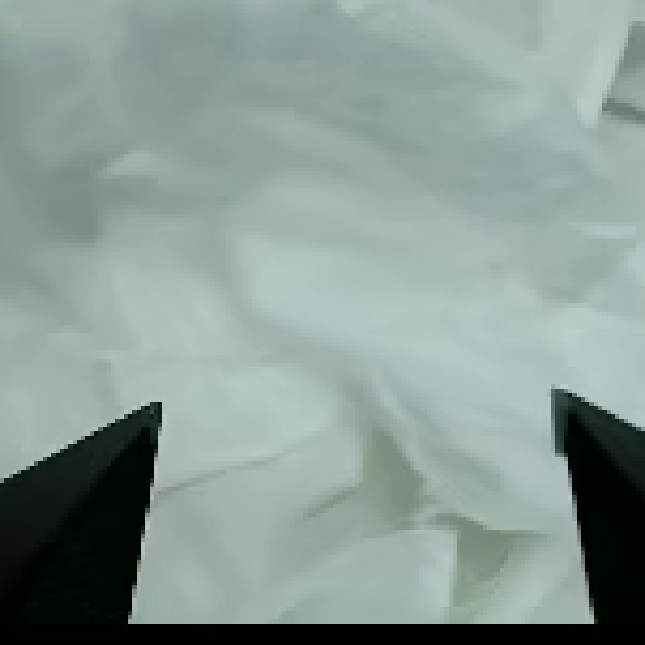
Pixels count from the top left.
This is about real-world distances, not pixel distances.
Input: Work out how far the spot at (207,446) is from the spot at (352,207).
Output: 0.085 metres.
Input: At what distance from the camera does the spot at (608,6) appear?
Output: 0.332 metres.
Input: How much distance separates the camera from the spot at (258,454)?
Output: 0.305 metres.
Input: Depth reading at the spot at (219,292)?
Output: 0.302 metres.
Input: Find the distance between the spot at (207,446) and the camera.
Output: 0.300 metres.
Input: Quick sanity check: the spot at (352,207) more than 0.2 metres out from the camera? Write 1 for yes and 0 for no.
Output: 1
